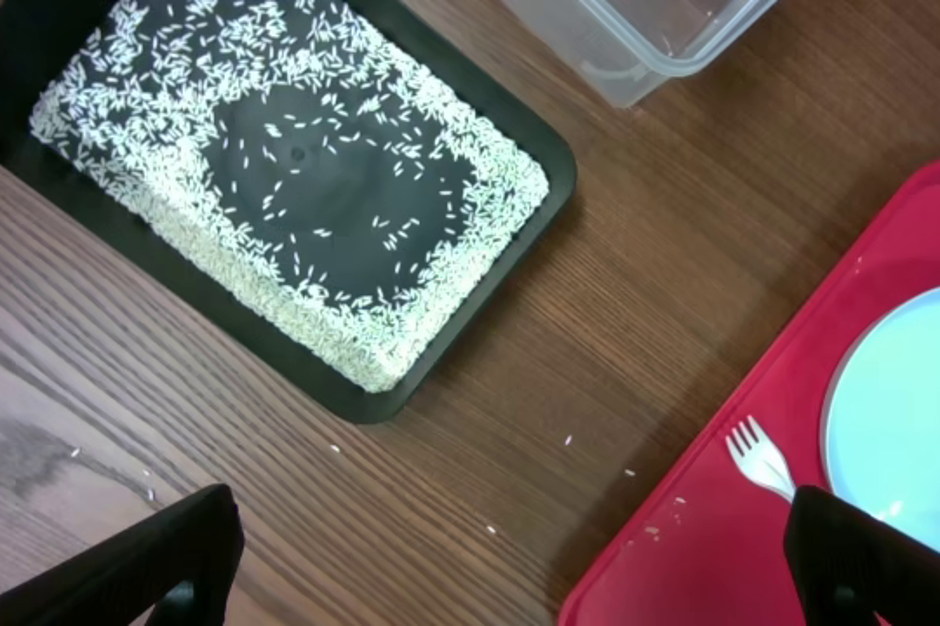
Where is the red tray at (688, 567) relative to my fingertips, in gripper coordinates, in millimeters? 108 millimeters right / 228 millimeters down / 178 millimeters forward
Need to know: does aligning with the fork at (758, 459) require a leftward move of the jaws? no
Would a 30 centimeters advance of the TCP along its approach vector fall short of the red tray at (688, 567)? no
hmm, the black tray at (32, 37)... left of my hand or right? left
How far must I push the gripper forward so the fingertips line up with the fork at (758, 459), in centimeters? 20.4 centimeters
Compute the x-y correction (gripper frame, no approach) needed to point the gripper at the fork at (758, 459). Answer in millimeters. 150 millimeters right / 163 millimeters down
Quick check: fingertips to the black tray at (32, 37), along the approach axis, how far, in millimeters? 248 millimeters
